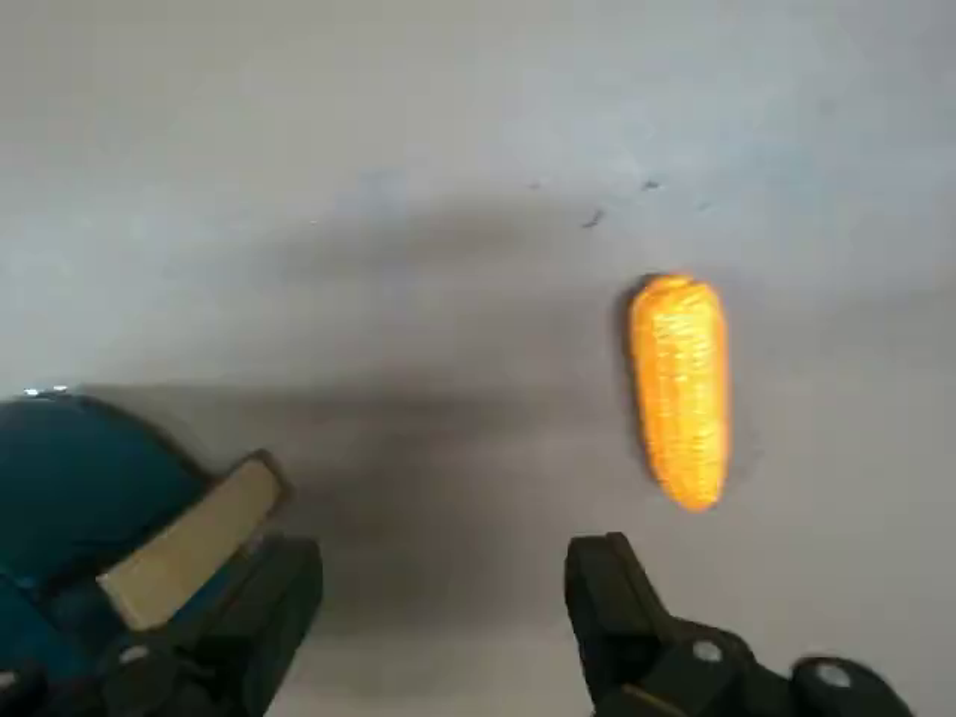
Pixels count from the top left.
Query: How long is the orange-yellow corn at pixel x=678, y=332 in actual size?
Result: 5 inches.
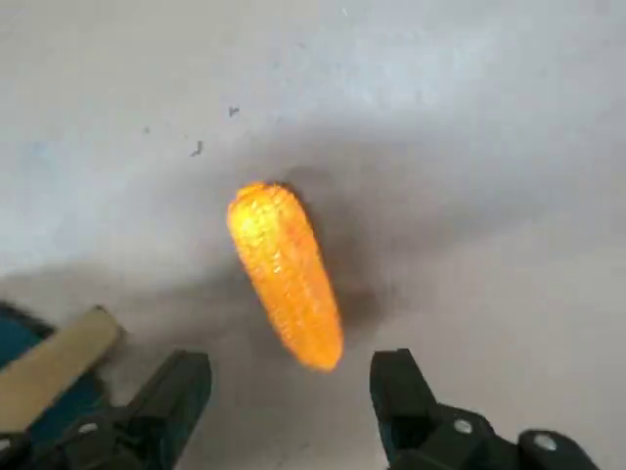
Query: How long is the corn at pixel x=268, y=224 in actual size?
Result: 5 inches.
